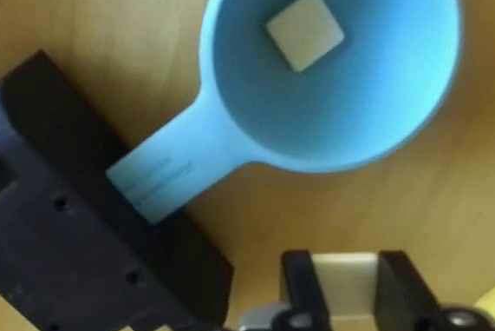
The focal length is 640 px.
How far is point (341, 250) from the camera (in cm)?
23.5
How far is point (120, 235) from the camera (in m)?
0.182
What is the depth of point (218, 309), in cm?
20.5
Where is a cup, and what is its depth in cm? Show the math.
Position in the image: (320, 119)
Edge pixels: (202, 27), (402, 143)
Size in the image = sqrt((402 - 202)**2 + (143 - 27)**2) = 231 px
Real size ~ 6.5 cm
Depth = focal length * real size / size in the image = 640 * 6.5 / 231 = 18.0 cm
